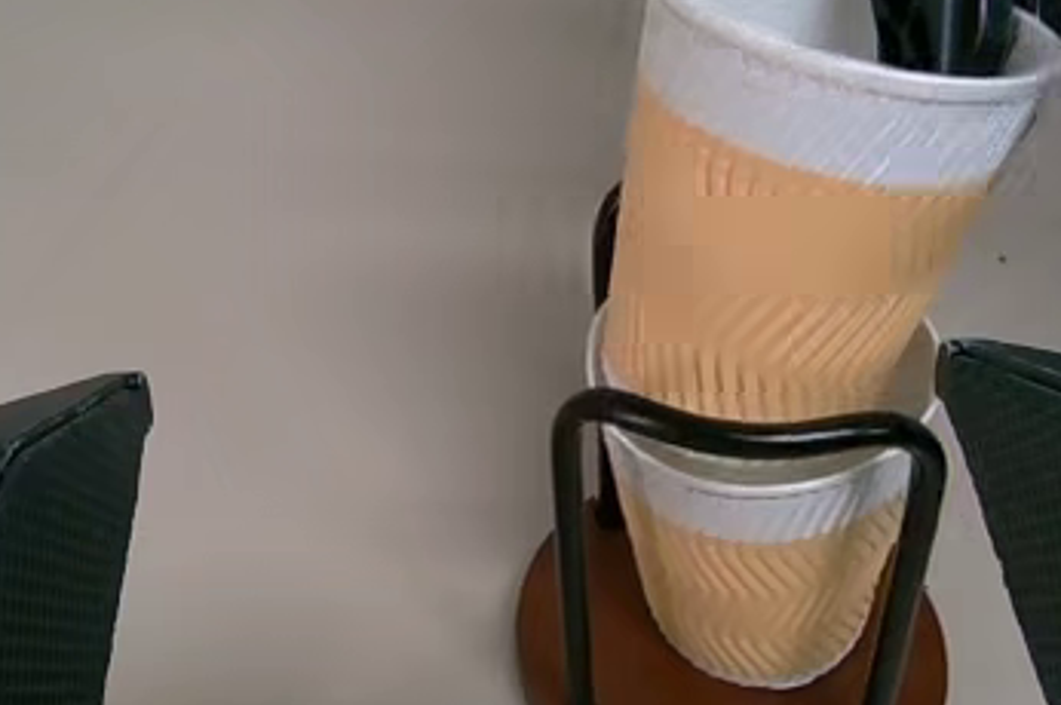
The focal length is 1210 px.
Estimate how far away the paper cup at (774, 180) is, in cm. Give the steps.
True span ≈ 5.8 cm
Opposite edges: (625, 161), (978, 206)
Apparent span = √((978 - 625)² + (206 - 161)²) = 356 px
Depth = focal length · true span / apparent span = 1210 · 5.8 / 356 = 19.7 cm
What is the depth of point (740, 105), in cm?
18.9
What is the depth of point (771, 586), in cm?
23.9
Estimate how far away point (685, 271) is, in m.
0.211
